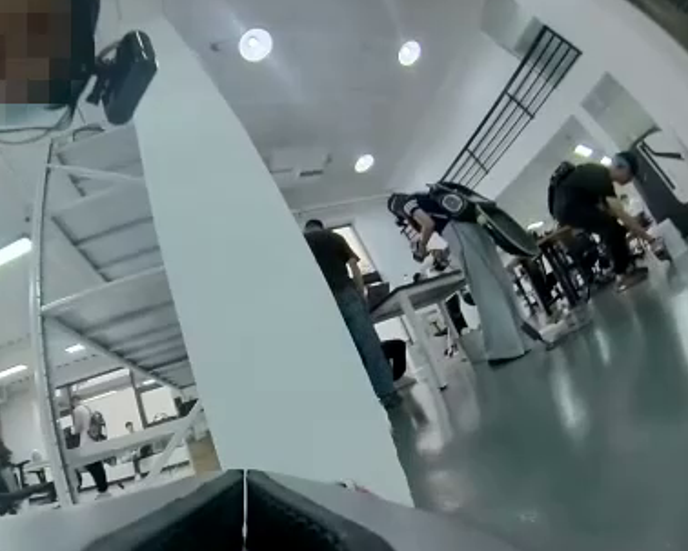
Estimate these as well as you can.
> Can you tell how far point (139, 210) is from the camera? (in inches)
It's 34.4 inches away.
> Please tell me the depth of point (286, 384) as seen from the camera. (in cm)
It's 36.6 centimeters away.
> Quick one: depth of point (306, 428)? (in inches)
It's 13.6 inches away.
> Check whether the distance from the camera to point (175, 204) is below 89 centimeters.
yes
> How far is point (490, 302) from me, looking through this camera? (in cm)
180.1 centimeters.
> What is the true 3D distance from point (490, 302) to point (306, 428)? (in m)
approx 1.762 meters
